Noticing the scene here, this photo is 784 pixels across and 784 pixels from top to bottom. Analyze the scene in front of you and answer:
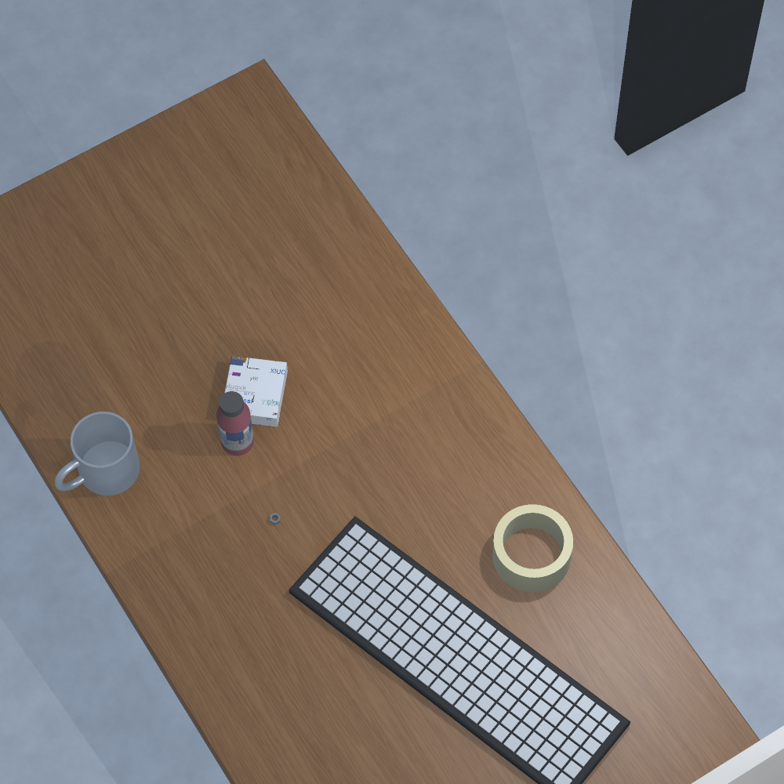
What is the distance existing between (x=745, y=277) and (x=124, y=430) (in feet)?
5.171

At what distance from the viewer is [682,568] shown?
4.004 metres

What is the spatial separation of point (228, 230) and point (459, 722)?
0.764 metres

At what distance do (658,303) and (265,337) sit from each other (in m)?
1.255

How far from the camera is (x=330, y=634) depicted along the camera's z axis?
9.735 feet

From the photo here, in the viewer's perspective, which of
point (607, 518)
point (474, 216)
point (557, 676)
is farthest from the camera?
point (474, 216)

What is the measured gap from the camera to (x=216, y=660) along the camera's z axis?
9.690ft

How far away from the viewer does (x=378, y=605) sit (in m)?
2.966

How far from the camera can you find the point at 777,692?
3.903 m

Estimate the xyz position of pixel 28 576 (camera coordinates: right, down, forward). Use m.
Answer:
(-0.610, 0.310, 4.010)

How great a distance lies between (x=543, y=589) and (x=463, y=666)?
0.485ft

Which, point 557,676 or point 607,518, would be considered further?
point 607,518

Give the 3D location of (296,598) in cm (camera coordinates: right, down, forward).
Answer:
(-11.9, 25.8, 298.6)

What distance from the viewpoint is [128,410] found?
3.111m

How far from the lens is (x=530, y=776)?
2.874 metres

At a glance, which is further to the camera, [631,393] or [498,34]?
[498,34]

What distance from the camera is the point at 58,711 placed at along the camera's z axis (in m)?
3.902

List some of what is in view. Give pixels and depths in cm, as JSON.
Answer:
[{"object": "keyboard", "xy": [459, 658], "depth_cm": 293.3}, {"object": "mug", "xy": [102, 455], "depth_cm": 307.7}]
